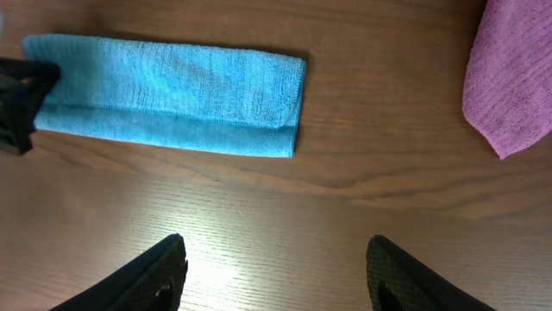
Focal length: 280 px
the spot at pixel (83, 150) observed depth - 336 mm
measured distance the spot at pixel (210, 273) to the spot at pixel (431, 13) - 375 mm
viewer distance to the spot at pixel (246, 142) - 302 mm
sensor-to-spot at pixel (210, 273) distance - 333 mm
